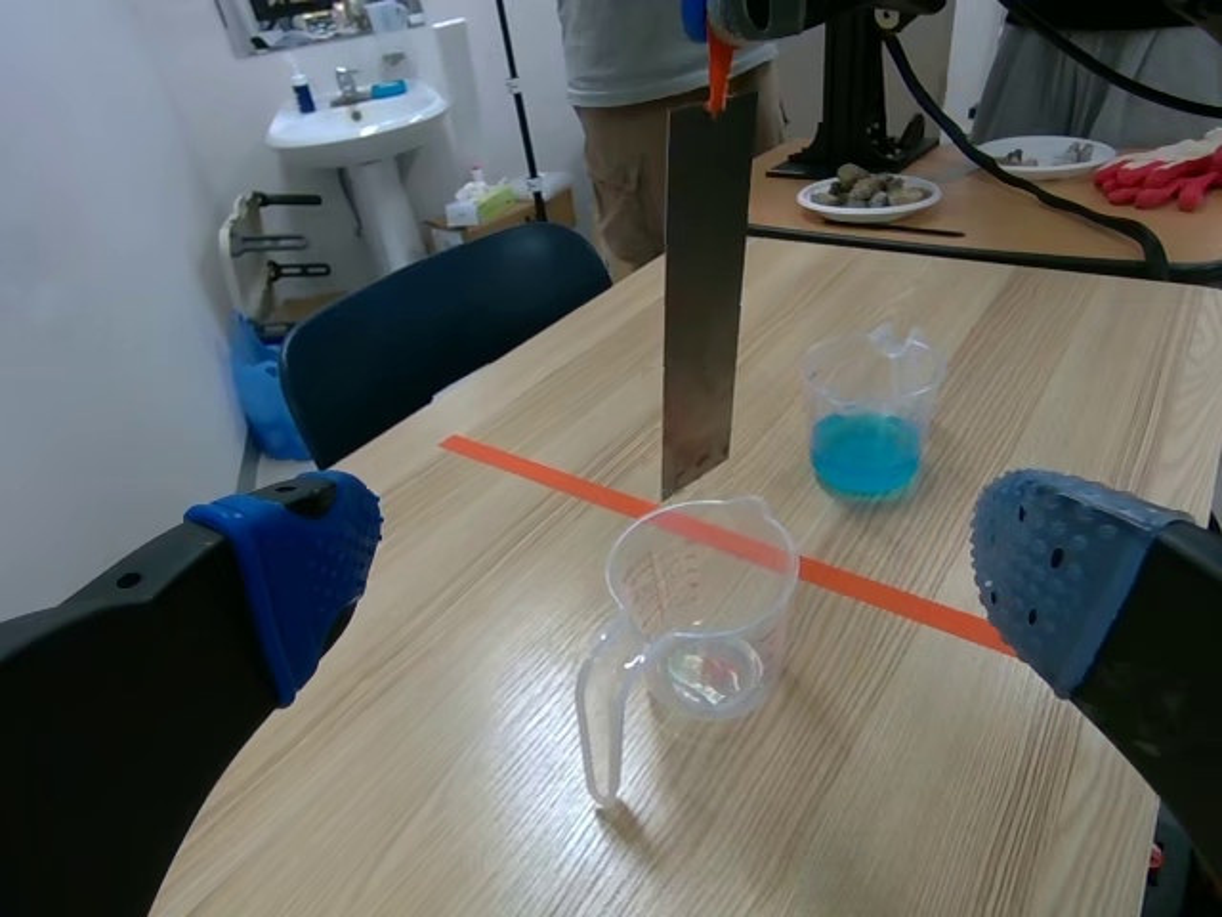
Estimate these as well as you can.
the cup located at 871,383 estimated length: 12 cm
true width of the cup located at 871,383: 8 cm
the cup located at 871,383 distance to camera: 55 cm
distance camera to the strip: 43 cm
